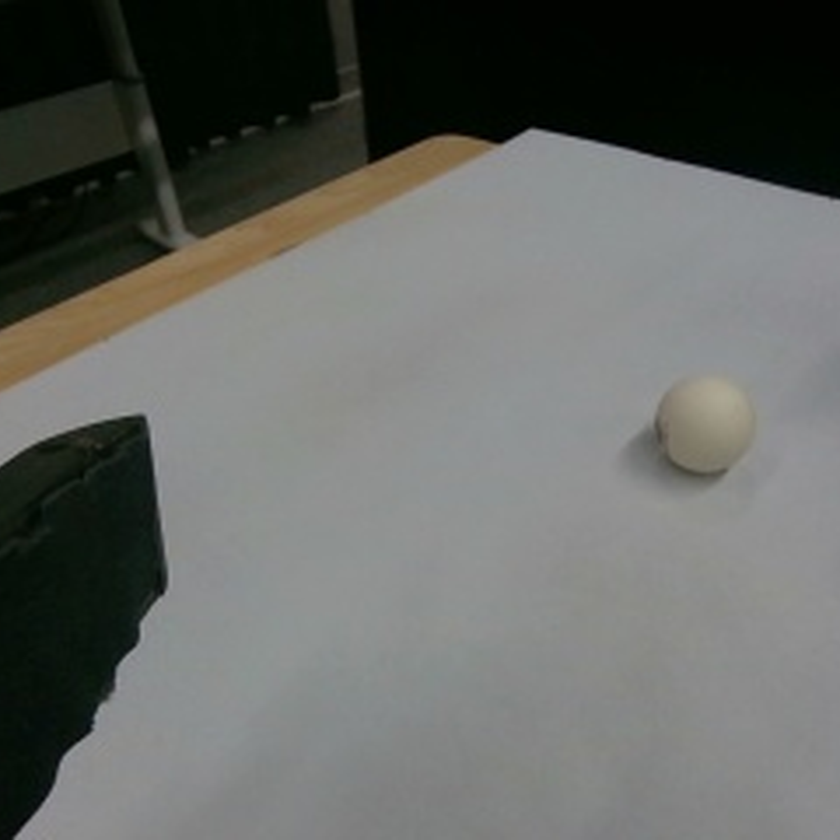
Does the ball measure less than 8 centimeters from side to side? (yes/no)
yes
